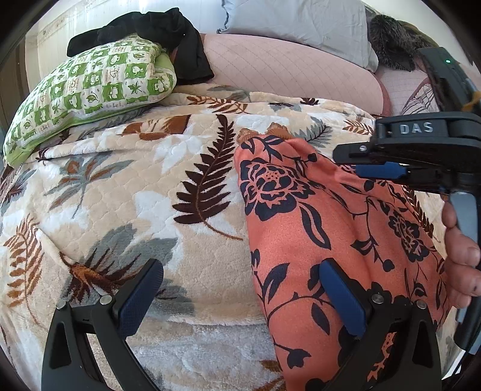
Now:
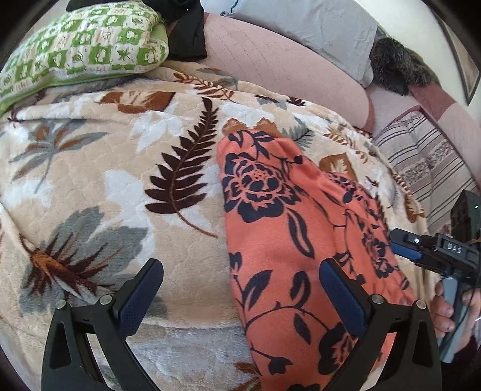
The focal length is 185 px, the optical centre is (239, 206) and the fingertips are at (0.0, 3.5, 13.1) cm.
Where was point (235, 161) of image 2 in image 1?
[248, 167]
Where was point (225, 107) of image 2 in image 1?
[240, 119]
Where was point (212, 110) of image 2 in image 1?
[228, 124]
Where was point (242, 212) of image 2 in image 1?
[258, 212]
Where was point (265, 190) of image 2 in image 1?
[278, 188]
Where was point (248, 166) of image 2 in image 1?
[261, 169]
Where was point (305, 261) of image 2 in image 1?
[321, 252]
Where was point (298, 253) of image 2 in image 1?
[314, 245]
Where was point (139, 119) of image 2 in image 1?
[160, 144]
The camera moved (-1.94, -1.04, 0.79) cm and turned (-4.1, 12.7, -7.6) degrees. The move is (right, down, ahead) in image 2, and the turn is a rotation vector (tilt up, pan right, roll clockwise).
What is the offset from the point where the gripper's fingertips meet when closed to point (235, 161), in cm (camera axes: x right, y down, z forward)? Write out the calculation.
Same point in image 1: (248, 167)
Lens distortion: small
With the camera's turn undone = (248, 167) rotated by (4.1, -12.7, 7.6) degrees = (213, 151)
Parallax in x = 213 - 235 = -22 px
Pixels from centre = 213 - 239 = -26 px
Depth = (focal length · move right - pixels from centre · move ahead) / parallax = (185 · (-1.94) - (-26) · 0.79) / (-22) = (-358.9 - (-20.54)) / (-22) = -338.36 / (-22) = 15.4 cm
Right of the camera = (x - centre x) · depth / focal length = (235 - 239) · 15.4 / 185 = -0.3 cm
Down from the camera = (y - centre y) · depth / focal length = (161 - 206) · 15.4 / 185 = -3.7 cm
Offset = (right, down, depth) - fingertips = (-0.3, -3.7, 15.4) - (0.0, 3.5, 13.1) = (-0.3, -7.2, 2.3) cm
Between the fingers? no
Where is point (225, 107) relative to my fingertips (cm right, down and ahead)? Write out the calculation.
Same point in image 1: (240, 119)
Lens distortion: too large to triangulate
Estimated depth ≈ 28.0 cm
Right of the camera ≈ -2.3 cm
Down from the camera ≈ -16.8 cm
Offset = (right, down, depth) - fingertips = (-2.3, -16.8, 28.0) - (0.0, 3.5, 13.1) = (-2.3, -20.3, 14.9) cm
Between the fingers? no
